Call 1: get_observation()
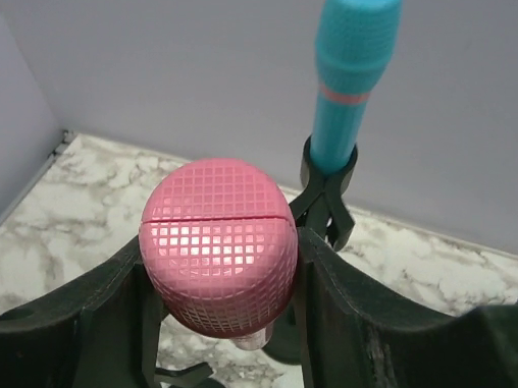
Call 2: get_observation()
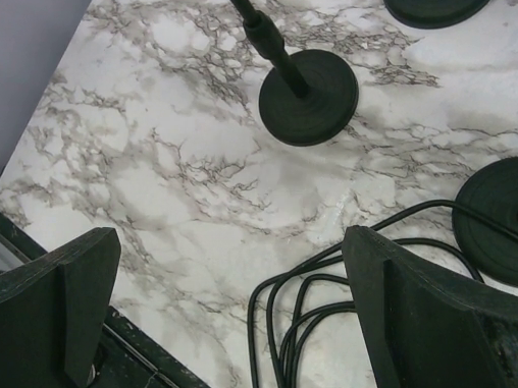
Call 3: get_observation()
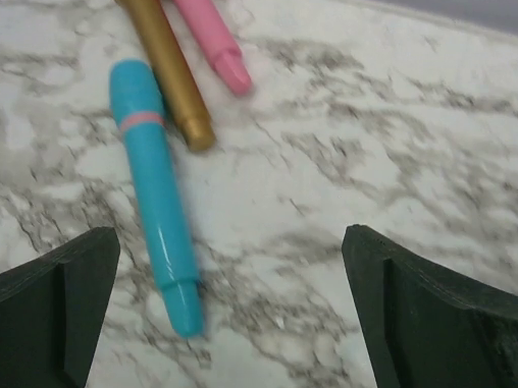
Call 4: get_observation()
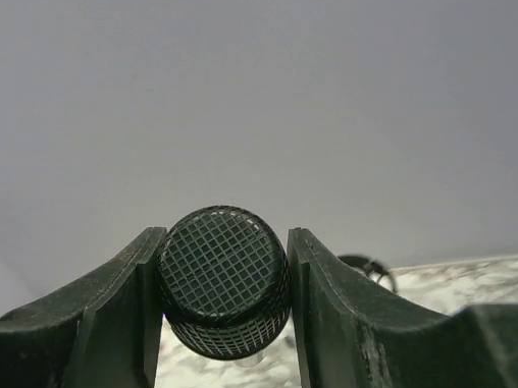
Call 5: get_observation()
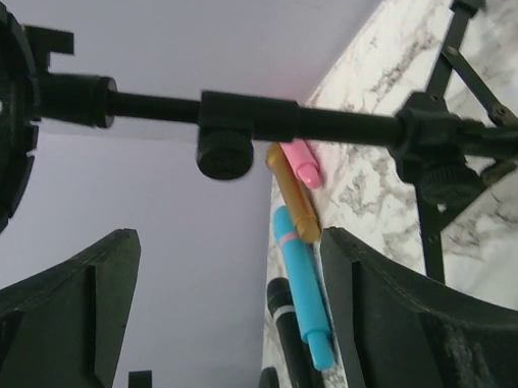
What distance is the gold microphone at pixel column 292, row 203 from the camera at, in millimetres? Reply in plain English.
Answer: 534mm from the camera.
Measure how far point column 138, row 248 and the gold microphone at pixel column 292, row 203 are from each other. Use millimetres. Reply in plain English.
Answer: Around 401mm, point to point.
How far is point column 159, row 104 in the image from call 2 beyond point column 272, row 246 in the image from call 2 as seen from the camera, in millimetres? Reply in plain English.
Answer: Something like 103mm.
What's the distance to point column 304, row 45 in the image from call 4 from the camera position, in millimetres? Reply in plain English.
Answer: 528mm.
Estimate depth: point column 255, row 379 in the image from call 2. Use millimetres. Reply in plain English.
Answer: I'd estimate 396mm.
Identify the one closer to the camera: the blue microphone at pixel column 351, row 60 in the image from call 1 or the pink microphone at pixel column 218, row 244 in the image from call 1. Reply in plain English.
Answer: Looks like the pink microphone.
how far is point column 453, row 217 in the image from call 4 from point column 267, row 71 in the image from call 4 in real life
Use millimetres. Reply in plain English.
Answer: approx 410mm
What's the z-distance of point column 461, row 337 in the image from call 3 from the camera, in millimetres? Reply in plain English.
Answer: Somewhere near 71mm.
